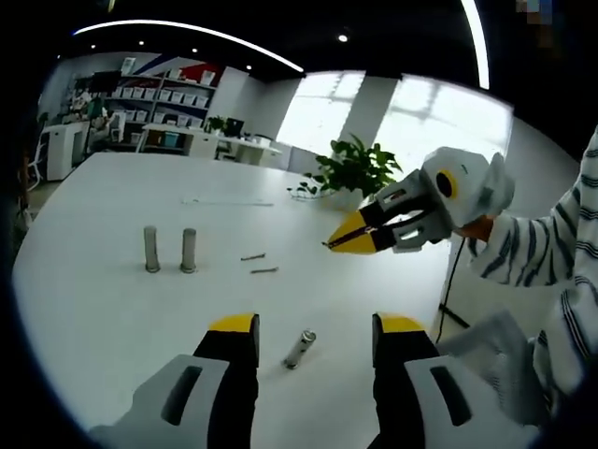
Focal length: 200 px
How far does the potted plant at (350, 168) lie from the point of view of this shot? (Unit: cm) 86.2 centimetres.
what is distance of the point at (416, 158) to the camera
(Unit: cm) 219.7 centimetres.
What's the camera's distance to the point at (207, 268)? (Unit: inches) 10.8 inches.
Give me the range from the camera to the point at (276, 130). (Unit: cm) 412.3 centimetres.
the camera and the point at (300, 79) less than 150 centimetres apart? No.
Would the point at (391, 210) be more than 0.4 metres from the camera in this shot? No.
